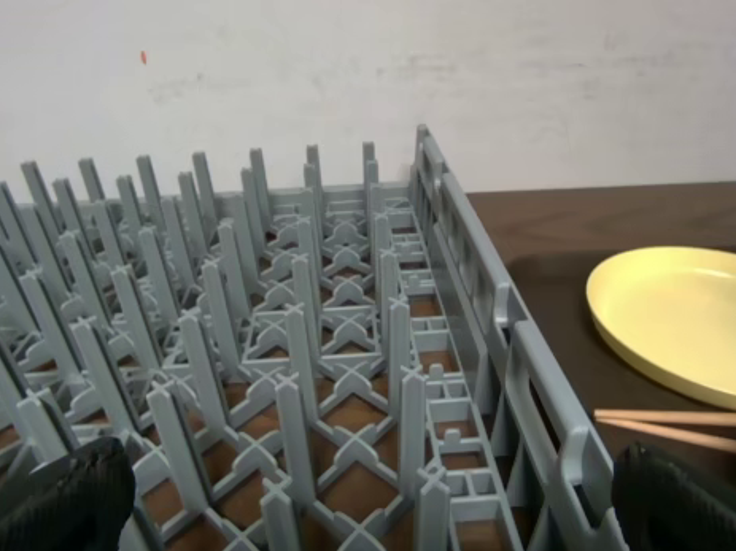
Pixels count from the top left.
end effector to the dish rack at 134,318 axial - 21.2 cm.
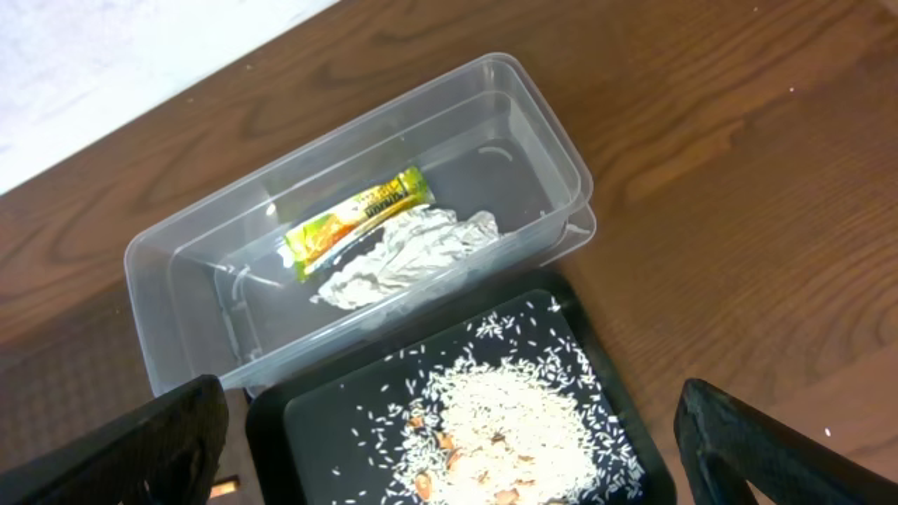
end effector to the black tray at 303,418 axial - 21.1 cm.
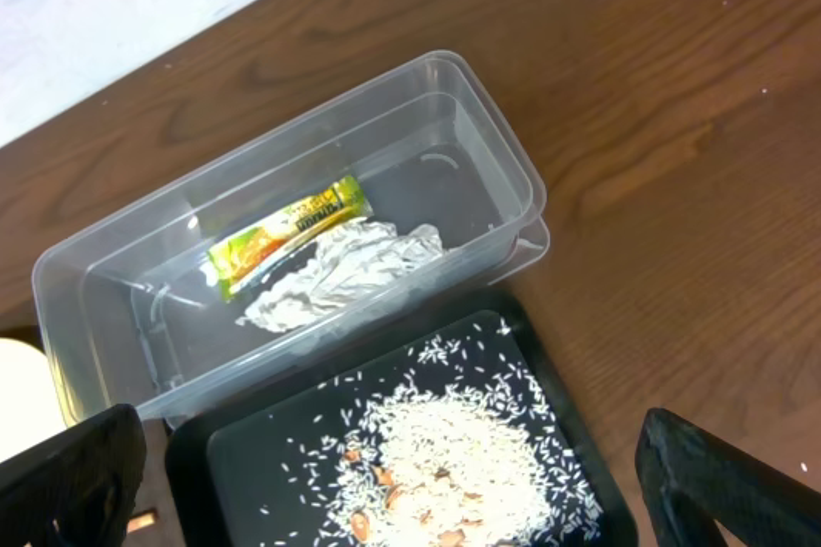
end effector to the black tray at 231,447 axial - 21.3 cm.
